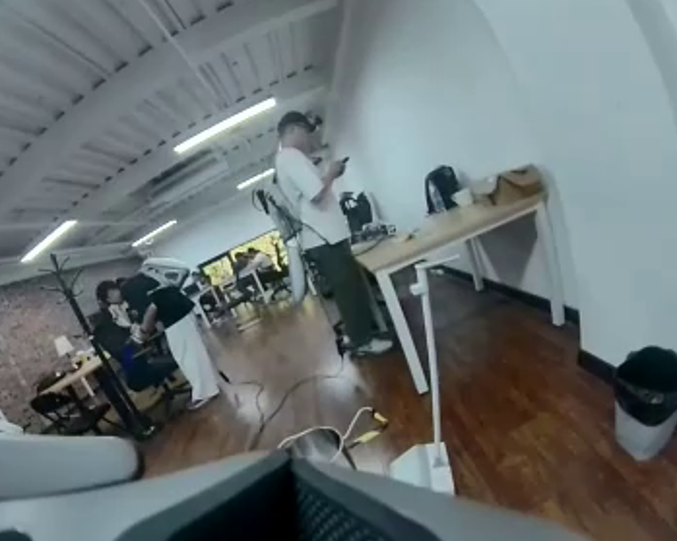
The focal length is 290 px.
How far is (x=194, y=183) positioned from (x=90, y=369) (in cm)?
364.2

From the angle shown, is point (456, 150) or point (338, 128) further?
point (338, 128)

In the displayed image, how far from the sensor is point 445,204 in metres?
2.025

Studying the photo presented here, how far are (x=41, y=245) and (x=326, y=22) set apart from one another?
14.480 ft

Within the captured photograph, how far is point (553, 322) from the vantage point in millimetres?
1554

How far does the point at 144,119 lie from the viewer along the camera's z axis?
2771 millimetres

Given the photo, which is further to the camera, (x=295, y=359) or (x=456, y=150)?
(x=295, y=359)

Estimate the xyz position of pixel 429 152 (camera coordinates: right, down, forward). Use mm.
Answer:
(769, -976, 2364)

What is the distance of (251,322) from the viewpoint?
438.3cm

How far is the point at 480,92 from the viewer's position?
58.10 inches

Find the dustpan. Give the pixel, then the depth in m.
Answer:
(429, 468), 0.946 m

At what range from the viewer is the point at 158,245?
481.1 centimetres

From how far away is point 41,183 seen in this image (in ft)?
7.963

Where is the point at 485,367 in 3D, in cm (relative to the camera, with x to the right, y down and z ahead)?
(80.1, 50.3, 147.7)

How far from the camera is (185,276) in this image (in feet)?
7.345

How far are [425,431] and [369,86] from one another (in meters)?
3.055

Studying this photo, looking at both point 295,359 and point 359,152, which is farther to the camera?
point 359,152

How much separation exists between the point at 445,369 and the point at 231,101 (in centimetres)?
400.2
